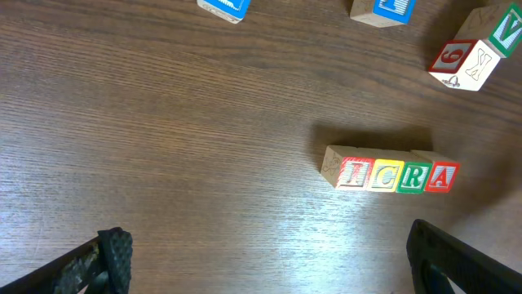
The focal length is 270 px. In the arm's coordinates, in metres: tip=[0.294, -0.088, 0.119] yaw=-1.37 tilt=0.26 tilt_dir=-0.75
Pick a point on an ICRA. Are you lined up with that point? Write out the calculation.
ICRA: at (391, 175)
Going straight down, the gripper lands at: (226, 141)
Offset right in the picture ≈ 0.138 m
Offset up in the picture ≈ -0.029 m
Picture right, in the arm's axes = (cos(yaw), sin(yaw)) = (cos(-1.37), sin(-1.37)) = (0.199, -0.980)
Picture up, in the arm's axes = (-sin(yaw), cos(yaw)) = (0.980, 0.199)
Move = offset right × picture right + offset up × picture up = 0.138 × (0.199, -0.980) + (-0.029) × (0.980, 0.199) = (-0.001, -0.141) m
Goal = tip + move = (0.294, -0.088) + (-0.001, -0.141) = (0.293, -0.229) m
Length of the move = √((-0.001)² + (-0.141)²) = 0.141 m
Lined up (within 0.02 m)? 0.141 ≥ 0.02, so no
